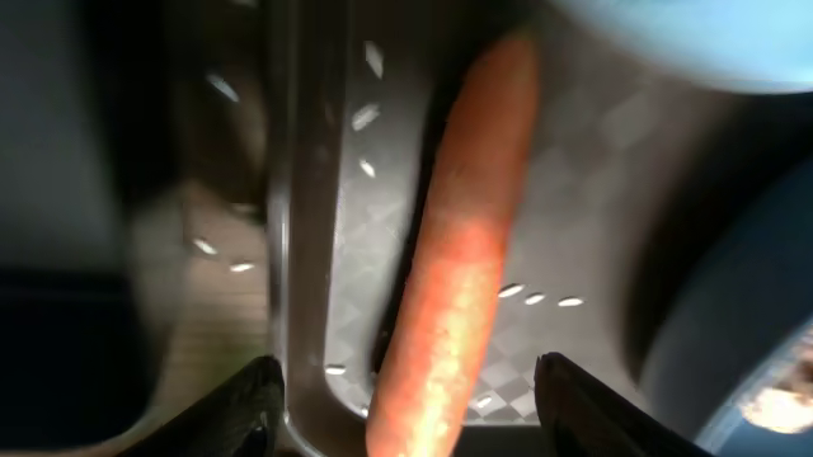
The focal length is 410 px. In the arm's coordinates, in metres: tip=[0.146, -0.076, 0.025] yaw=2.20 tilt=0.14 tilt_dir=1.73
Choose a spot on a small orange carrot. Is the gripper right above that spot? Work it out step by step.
Small orange carrot: pixel (460, 241)
Where the gripper would land: (396, 312)
Offset right in the image ≈ 0.015 m
Offset up in the image ≈ 0.025 m
Image right, in the arm's axes = (cos(yaw), sin(yaw)) = (cos(2.20), sin(2.20)) = (-0.589, 0.808)
Image up, in the arm's axes = (-sin(yaw), cos(yaw)) = (-0.808, -0.589)
Move = offset right × image right + offset up × image up = 0.015 × (-0.589, 0.808) + 0.025 × (-0.808, -0.589) = (-0.029, -0.003) m
Goal = tip + move = (0.146, -0.076) + (-0.029, -0.003) = (0.117, -0.079) m
Length of the move = √((-0.029)² + (-0.003)²) = 0.029 m
Lined up (within 0.02 m)? 0.029 ≥ 0.02, so no
